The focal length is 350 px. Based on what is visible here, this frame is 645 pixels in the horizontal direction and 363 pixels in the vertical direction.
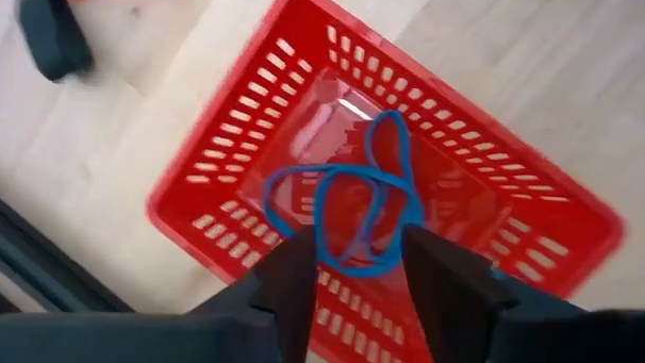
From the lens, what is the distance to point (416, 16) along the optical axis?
0.571 feet

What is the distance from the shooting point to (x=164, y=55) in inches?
7.66

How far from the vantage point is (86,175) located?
0.692ft

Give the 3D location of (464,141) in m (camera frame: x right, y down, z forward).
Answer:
(0.062, -0.018, 0.149)

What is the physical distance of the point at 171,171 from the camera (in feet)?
0.46

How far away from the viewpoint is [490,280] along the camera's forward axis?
0.221 ft

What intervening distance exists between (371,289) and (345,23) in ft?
0.44

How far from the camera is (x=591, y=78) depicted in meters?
0.17

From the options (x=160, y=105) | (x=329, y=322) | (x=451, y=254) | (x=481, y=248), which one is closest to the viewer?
(x=451, y=254)

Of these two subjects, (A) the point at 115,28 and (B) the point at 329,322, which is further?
(A) the point at 115,28

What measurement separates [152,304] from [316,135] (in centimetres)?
14.9

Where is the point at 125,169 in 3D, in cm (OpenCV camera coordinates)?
(-11.9, -0.7, 20.7)

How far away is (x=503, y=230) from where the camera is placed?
171mm

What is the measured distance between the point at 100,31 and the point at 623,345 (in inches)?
9.84

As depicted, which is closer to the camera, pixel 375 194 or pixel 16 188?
pixel 375 194

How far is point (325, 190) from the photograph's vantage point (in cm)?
18.7

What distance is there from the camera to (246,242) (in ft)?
0.55

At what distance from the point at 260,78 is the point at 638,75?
180mm

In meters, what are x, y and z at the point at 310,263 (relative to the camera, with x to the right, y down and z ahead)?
(-0.003, 0.021, 0.090)

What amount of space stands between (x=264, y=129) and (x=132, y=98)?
0.284ft

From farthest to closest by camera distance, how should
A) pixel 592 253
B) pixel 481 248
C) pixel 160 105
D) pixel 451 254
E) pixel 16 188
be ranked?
pixel 16 188 → pixel 160 105 → pixel 481 248 → pixel 592 253 → pixel 451 254

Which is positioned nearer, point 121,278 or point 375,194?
point 375,194

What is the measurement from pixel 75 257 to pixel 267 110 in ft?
0.54
